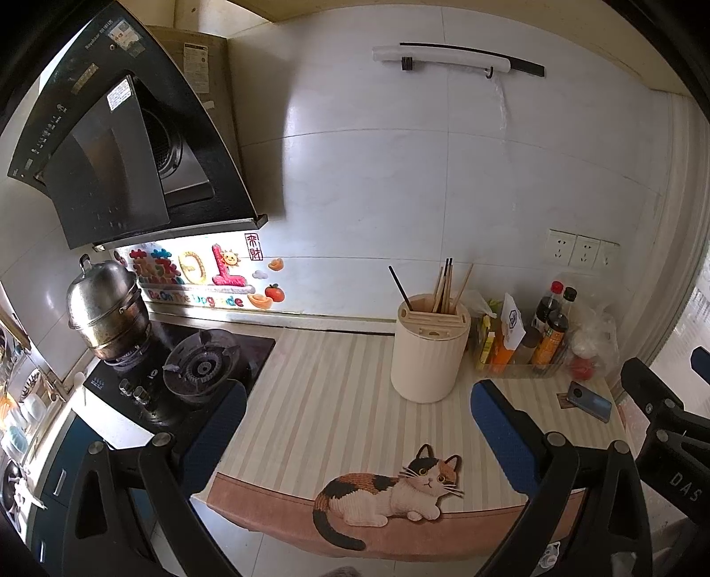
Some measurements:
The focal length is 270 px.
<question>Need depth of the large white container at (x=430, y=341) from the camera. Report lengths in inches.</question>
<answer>Approximately 17.1 inches.</answer>
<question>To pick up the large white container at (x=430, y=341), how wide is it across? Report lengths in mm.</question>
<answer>Approximately 131 millimetres.</answer>
